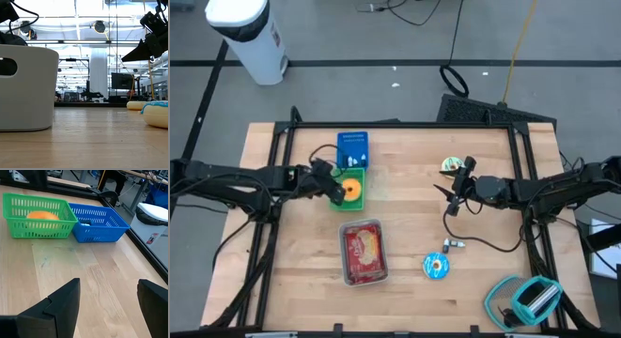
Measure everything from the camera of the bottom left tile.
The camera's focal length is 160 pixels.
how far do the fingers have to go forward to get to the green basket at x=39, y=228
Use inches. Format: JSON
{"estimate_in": 9.8}
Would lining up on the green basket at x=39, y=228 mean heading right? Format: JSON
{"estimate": false}
